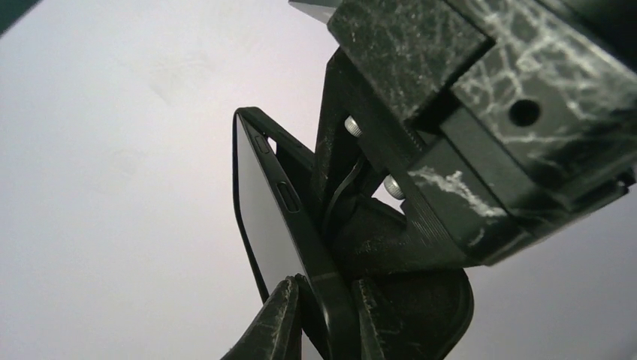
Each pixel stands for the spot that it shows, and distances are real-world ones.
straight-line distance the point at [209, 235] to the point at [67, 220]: 9.1 inches
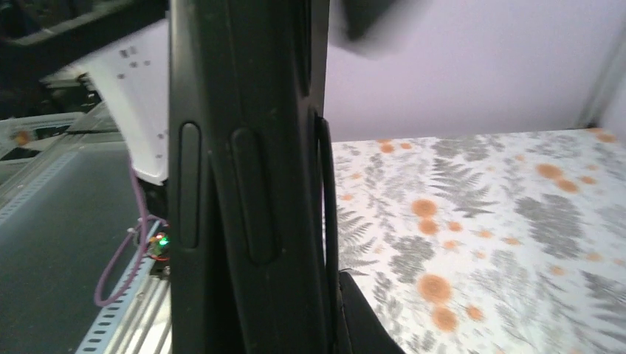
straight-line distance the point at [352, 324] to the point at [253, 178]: 1.4 inches
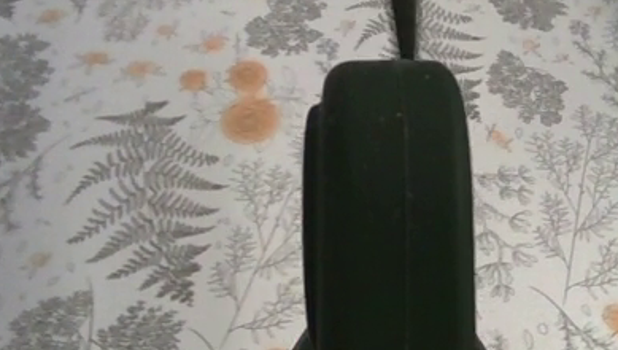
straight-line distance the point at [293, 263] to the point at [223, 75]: 6.3 inches
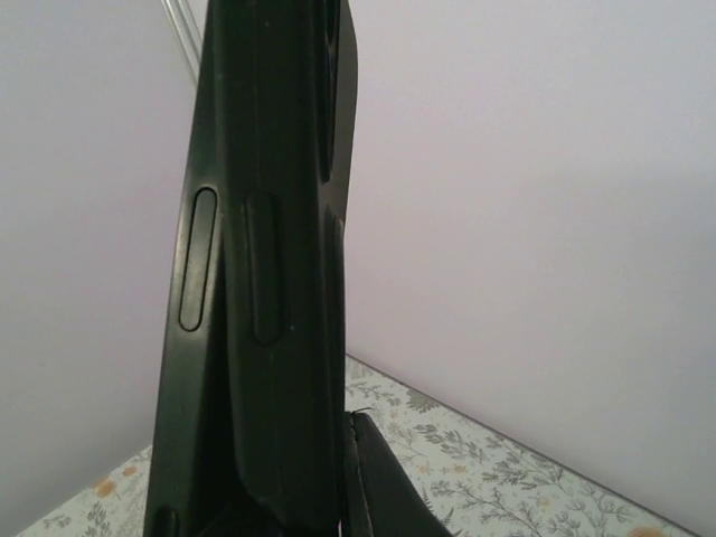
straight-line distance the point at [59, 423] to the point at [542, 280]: 28.8 inches
